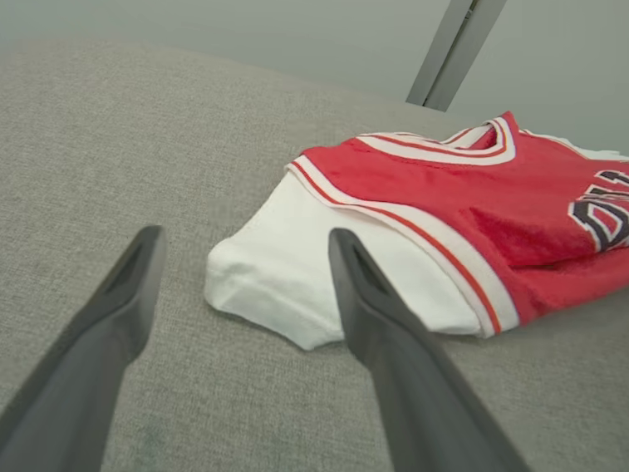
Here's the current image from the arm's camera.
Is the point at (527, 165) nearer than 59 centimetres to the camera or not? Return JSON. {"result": true}
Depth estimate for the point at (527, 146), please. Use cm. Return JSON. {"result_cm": 34}
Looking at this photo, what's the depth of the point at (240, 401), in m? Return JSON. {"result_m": 0.16}
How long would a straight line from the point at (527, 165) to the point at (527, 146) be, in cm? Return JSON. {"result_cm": 4}
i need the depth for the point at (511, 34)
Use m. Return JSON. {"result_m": 0.68}
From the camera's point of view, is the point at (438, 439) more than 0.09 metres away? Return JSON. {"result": false}
